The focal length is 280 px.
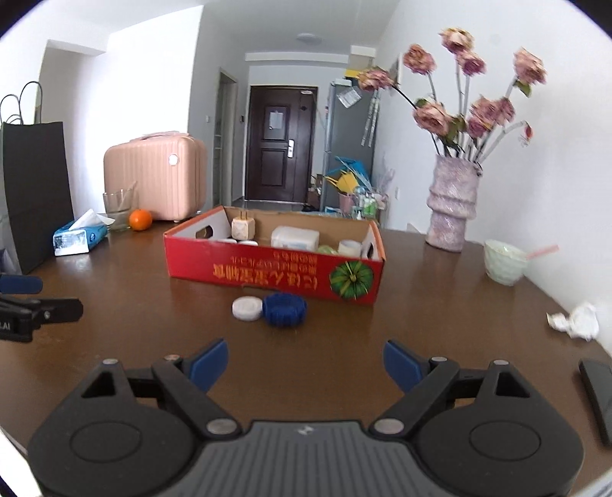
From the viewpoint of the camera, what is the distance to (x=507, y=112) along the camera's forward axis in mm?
445

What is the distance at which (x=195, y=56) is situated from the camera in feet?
6.96

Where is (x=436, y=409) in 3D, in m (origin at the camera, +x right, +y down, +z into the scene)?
(0.035, 0.036, 0.066)

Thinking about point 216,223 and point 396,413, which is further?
point 216,223

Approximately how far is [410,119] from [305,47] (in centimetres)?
297.5

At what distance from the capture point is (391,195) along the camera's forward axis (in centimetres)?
211.6

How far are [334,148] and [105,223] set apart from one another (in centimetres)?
283.6

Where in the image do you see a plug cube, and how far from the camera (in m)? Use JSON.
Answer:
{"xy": [241, 229], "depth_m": 0.563}

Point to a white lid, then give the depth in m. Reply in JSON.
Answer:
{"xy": [248, 308], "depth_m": 0.345}

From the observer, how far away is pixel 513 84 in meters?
0.38

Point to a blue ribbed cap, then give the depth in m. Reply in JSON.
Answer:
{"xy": [285, 309], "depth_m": 0.330}

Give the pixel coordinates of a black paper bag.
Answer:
[36, 191]

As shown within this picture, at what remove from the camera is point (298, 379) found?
0.831ft

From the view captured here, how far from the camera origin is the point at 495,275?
0.51 meters

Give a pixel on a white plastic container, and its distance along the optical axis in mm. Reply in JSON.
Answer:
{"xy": [295, 237], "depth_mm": 525}

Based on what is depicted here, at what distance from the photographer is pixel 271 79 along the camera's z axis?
3971mm

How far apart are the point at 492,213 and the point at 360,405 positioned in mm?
809

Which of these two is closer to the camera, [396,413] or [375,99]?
[396,413]

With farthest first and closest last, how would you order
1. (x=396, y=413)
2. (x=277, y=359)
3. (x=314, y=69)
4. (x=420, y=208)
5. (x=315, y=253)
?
1. (x=314, y=69)
2. (x=420, y=208)
3. (x=315, y=253)
4. (x=277, y=359)
5. (x=396, y=413)

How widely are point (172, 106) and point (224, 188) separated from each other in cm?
175.8

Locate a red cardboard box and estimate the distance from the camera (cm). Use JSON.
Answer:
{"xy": [268, 273], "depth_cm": 39.0}

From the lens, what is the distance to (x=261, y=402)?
22.4 centimetres

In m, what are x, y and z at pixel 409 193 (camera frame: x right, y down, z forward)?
(0.647, -0.525, 1.667)
